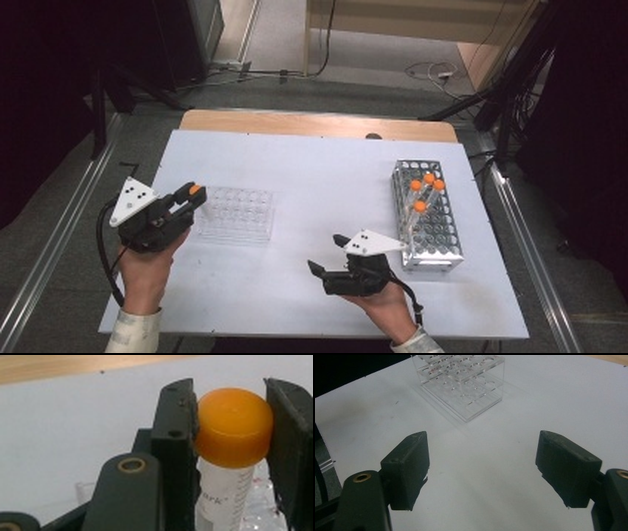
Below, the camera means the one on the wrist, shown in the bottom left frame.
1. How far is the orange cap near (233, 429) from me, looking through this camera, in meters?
Close to 0.090 m.
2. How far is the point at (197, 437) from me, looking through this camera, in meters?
Close to 0.094 m.
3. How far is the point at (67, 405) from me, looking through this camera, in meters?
Close to 0.393 m.
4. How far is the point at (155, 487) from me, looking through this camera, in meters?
Close to 0.066 m.
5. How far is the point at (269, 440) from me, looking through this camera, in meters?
Close to 0.096 m.
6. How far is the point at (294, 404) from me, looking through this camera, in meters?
Close to 0.087 m.
